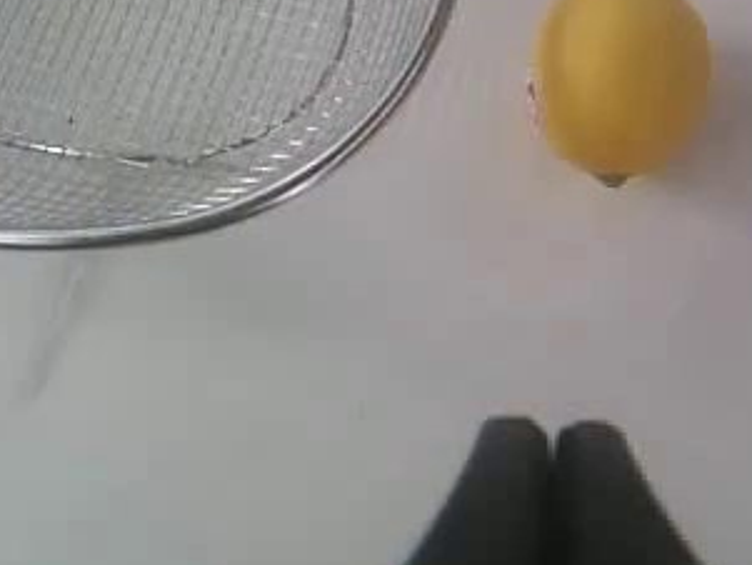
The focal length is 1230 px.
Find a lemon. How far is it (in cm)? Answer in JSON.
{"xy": [623, 71], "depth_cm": 36.4}
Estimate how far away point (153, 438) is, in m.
0.40
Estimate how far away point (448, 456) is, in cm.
39.0
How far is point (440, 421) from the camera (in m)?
0.39
